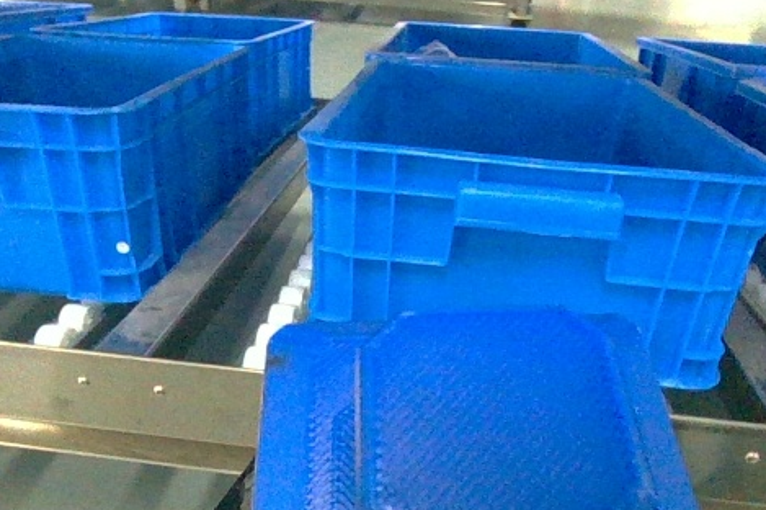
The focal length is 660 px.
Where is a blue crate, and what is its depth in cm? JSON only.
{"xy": [476, 187], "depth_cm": 41.5}
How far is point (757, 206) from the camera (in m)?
0.413
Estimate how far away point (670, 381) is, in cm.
48.1
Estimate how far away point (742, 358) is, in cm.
49.2
